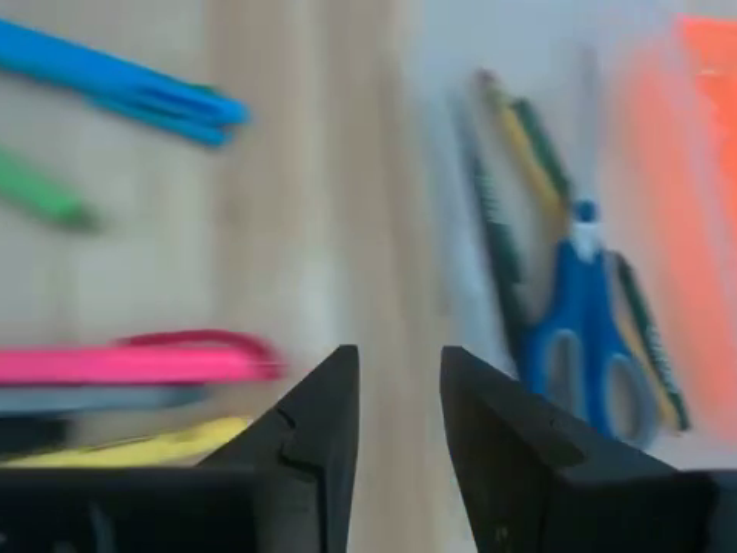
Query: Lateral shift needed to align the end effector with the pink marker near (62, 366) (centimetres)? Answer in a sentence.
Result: In the left-right direction, the pink marker near (62, 366) is displaced from the claw by 9.7 centimeters left.
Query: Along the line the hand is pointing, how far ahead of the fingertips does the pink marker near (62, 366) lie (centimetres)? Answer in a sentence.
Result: Only counting the approach direction, the pink marker near (62, 366) is forward of the fingertip plane by 3.3 centimeters.
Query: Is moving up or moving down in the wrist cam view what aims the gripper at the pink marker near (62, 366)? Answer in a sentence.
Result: Pointing the TCP at the pink marker near (62, 366) means moving it in the image down.
